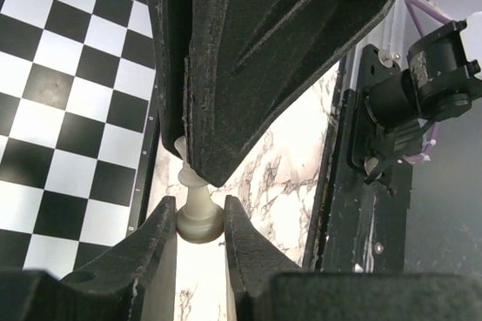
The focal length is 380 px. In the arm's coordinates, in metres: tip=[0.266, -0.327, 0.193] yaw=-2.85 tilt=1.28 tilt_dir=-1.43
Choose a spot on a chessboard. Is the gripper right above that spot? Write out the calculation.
Chessboard: at (3, 123)
Where the gripper would land: (111, 251)
Error right in the picture ≈ -0.087 m
Error up in the picture ≈ 0.082 m
Picture right, in the arm's axes = (cos(yaw), sin(yaw)) = (cos(-2.85), sin(-2.85)) = (-0.958, -0.287)
Picture up, in the arm's axes = (-sin(yaw), cos(yaw)) = (0.287, -0.958)
Move = error right · picture right + error up · picture up = -0.087 · (-0.958, -0.287) + 0.082 · (0.287, -0.958) = (0.107, -0.054) m
Target = tip + move = (0.266, -0.327) + (0.107, -0.054) = (0.373, -0.381) m
Length of the move = √(0.107² + (-0.054)²) = 0.120 m
Lined up (within 0.02 m)? 0.120 ≥ 0.02, so no
